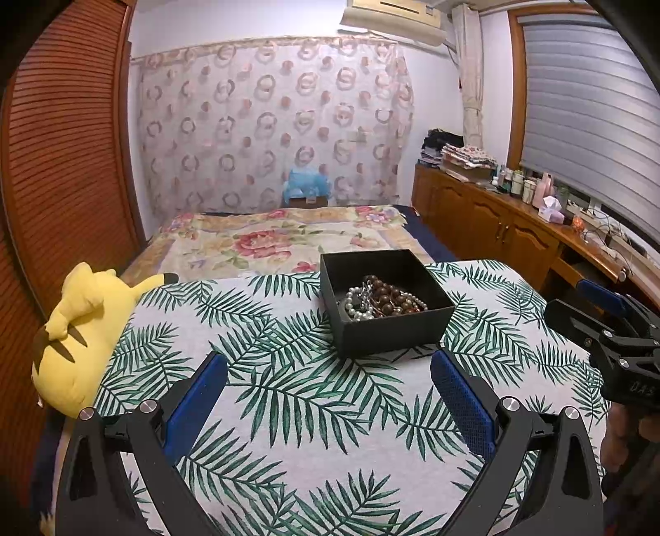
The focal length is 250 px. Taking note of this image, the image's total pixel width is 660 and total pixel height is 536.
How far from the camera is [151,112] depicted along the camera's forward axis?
1.325 meters

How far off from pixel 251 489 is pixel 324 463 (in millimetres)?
65

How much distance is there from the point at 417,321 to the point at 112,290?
667 mm

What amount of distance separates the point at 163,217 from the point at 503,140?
2.920 m

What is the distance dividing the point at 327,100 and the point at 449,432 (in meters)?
2.145

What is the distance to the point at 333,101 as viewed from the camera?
1654 mm

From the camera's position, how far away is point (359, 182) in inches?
80.83

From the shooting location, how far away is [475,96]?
4.610 ft

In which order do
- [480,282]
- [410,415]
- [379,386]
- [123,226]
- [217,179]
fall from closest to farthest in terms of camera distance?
[410,415] < [379,386] < [480,282] < [123,226] < [217,179]

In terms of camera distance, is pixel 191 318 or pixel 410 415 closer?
pixel 410 415

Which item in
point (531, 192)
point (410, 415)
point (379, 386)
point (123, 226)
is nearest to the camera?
point (410, 415)

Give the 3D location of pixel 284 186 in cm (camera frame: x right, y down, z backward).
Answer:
(-37.7, -78.2, -198.6)

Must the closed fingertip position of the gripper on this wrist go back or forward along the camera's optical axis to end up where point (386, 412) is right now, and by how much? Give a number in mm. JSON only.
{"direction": "forward", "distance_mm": 79}

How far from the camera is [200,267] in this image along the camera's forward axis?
91.9cm

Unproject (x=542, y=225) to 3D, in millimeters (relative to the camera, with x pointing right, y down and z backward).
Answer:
(1079, -282, -931)

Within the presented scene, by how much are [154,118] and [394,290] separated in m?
2.259

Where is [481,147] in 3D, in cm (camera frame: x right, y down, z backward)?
(126.3, -111.1, -162.2)

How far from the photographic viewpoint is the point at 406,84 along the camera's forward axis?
1.605 meters

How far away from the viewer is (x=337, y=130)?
5.916 ft

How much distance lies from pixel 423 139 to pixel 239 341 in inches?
92.12

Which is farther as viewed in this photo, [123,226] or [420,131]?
[420,131]

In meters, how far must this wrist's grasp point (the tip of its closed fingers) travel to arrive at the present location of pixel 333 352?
0.145

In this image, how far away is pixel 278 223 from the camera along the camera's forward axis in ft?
4.208

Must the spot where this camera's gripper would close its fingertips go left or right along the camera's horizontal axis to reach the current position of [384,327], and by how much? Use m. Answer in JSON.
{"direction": "right", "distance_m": 0.053}

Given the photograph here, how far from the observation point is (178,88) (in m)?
1.291

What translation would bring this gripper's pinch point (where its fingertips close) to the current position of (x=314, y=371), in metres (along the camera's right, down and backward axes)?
(-0.015, 0.058, -0.116)

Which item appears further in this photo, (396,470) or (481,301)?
(481,301)
